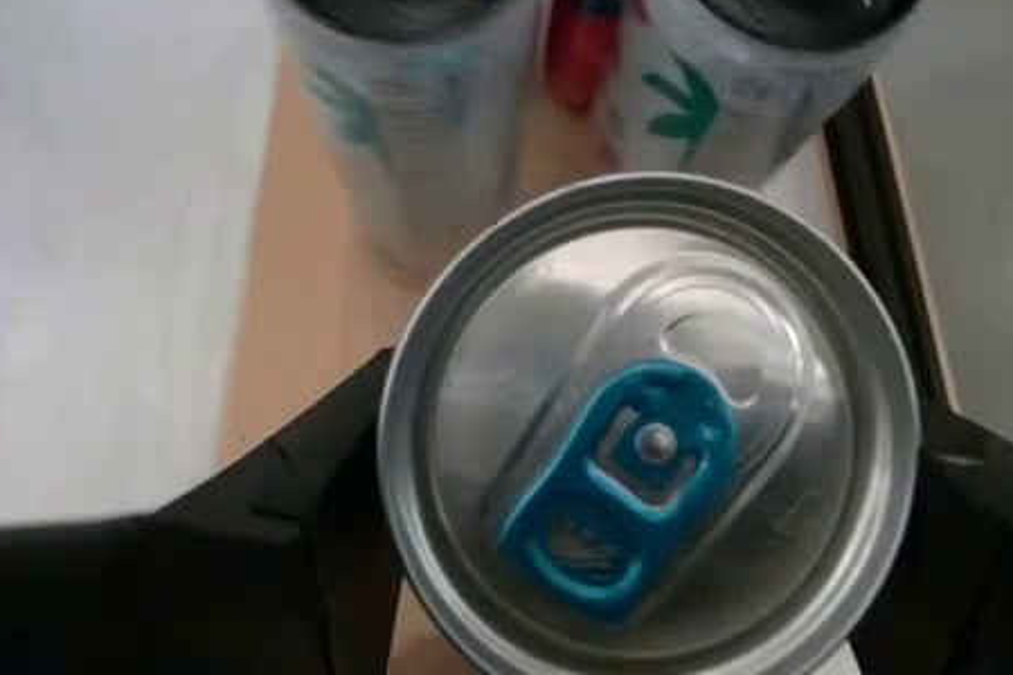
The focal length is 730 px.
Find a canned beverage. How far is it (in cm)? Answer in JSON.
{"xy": [651, 415], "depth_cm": 7.3}
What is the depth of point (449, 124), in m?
0.16
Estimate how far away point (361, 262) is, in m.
0.28
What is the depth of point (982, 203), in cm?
125.2
